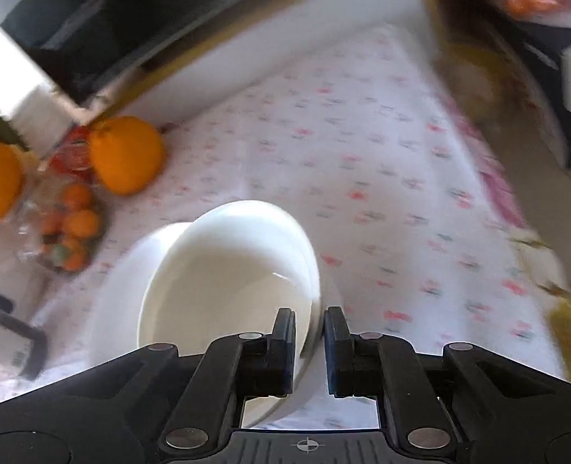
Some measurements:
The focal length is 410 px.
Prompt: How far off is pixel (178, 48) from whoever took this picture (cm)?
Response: Around 50.3 centimetres

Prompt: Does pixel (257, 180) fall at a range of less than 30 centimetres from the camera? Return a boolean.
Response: False

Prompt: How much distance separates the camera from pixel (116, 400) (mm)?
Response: Around 67 millimetres

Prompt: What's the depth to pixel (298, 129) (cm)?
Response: Around 42.3 centimetres

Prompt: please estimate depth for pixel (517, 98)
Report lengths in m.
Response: Around 0.629 metres

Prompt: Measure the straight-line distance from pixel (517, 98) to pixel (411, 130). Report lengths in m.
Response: Around 0.443 metres

